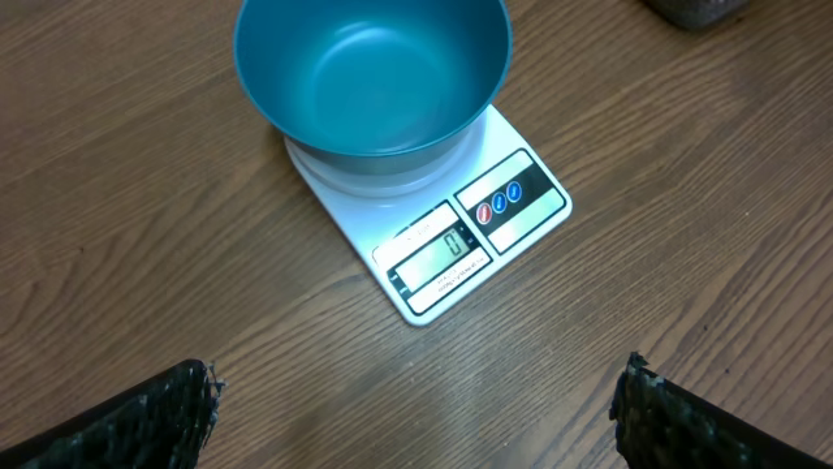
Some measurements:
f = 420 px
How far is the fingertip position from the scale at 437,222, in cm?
21.1
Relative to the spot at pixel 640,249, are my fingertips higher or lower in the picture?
lower
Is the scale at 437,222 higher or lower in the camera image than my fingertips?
higher
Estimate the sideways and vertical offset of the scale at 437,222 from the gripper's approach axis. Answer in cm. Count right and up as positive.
(1.4, -5.2)
